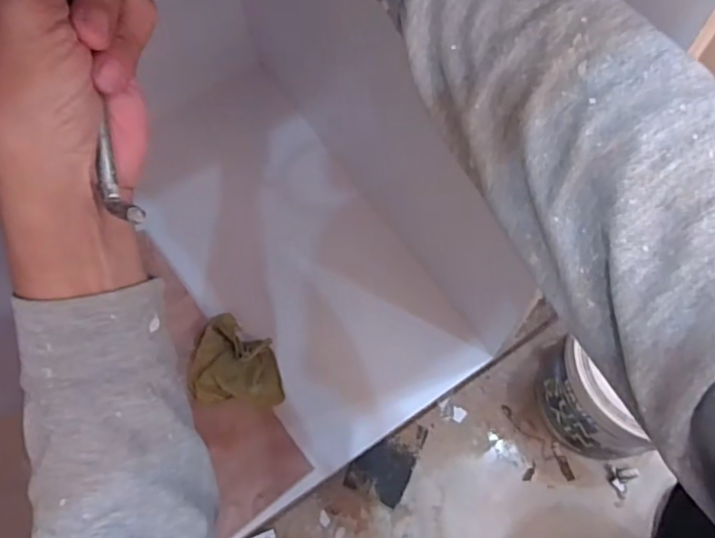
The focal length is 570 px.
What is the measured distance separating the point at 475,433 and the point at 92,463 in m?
0.585

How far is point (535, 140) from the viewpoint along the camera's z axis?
0.224 m

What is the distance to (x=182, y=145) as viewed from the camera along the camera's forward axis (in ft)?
2.903

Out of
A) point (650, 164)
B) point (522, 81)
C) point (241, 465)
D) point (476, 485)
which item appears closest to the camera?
point (650, 164)

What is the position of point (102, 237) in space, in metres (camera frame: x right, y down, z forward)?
(-0.116, -0.014, 0.257)

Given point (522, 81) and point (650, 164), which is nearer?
point (650, 164)

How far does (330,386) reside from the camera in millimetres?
703

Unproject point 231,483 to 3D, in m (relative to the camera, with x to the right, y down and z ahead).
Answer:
(-0.144, 0.246, 0.649)

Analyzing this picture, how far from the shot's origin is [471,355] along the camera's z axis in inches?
27.47

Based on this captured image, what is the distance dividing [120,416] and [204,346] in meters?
0.422

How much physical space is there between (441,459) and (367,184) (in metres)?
0.391

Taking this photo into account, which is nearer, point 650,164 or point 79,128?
point 650,164

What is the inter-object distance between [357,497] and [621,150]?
0.641m

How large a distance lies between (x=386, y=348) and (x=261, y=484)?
0.218 meters

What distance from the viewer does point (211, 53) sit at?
89.6 cm

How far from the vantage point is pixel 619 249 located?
0.212 m

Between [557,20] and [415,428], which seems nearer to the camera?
[557,20]

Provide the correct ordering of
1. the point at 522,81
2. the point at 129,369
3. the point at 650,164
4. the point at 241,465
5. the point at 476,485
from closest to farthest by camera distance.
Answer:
the point at 650,164
the point at 522,81
the point at 129,369
the point at 241,465
the point at 476,485

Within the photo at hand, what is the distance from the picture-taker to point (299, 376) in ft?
2.332

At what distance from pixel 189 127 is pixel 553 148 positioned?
766mm

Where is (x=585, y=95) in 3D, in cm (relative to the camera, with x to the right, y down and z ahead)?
(8.6, -6.5, 21.3)

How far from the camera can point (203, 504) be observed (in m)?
0.322

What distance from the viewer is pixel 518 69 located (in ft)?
0.740
